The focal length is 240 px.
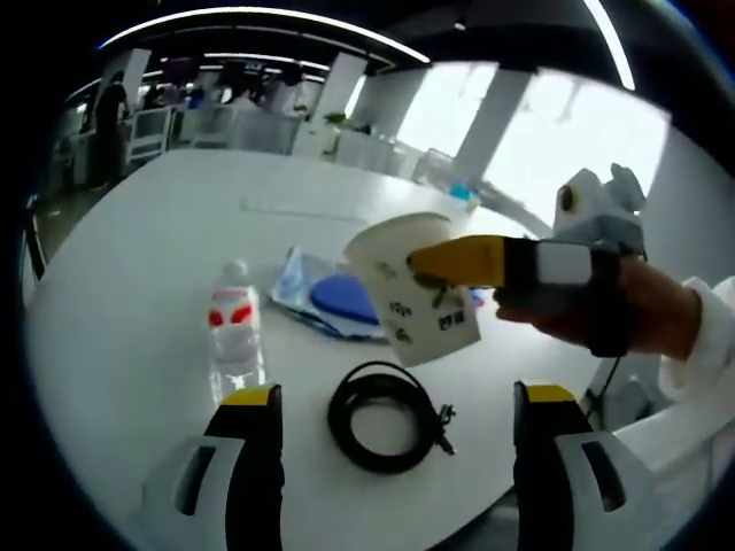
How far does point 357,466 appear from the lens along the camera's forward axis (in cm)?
16.3

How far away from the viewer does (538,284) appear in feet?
0.35

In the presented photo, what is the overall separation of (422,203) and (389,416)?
2.749 ft

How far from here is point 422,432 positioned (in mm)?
207

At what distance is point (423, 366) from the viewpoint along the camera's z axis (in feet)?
0.93

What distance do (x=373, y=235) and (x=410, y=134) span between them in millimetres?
4304

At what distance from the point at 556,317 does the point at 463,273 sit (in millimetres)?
78

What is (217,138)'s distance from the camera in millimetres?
1488

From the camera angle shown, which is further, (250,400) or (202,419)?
(202,419)

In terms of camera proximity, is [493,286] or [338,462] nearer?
[493,286]

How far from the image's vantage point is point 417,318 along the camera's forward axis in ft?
0.43

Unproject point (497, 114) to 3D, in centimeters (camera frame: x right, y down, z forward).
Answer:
(128.9, -204.9, 223.6)

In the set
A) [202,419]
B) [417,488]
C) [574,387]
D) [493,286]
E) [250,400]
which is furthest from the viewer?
[574,387]

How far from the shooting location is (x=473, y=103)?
2.57m

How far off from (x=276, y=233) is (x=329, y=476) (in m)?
0.38

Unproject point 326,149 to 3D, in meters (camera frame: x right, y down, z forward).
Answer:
(-0.942, -1.938, 3.087)

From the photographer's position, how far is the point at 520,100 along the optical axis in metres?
1.95
